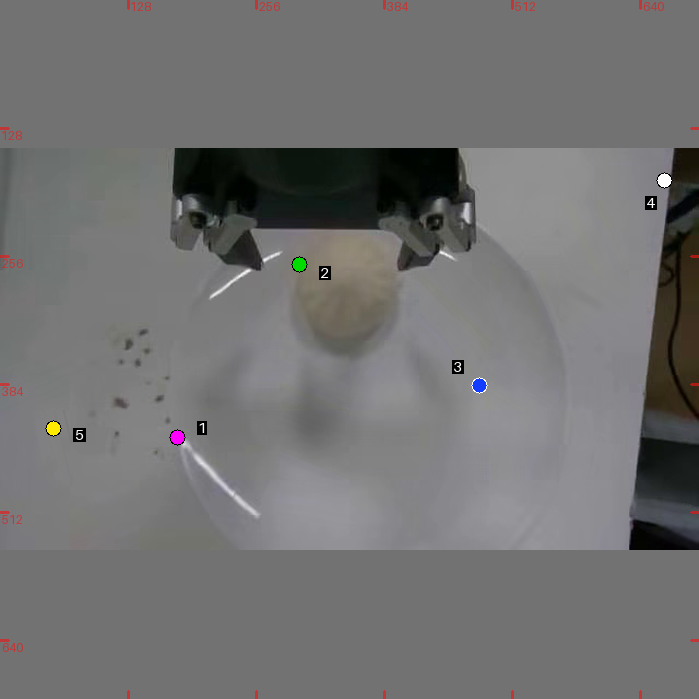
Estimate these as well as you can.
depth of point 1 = 326 mm
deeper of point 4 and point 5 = Point 5
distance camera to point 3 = 289 mm
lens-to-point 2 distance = 313 mm
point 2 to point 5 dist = 283 mm
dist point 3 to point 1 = 267 mm
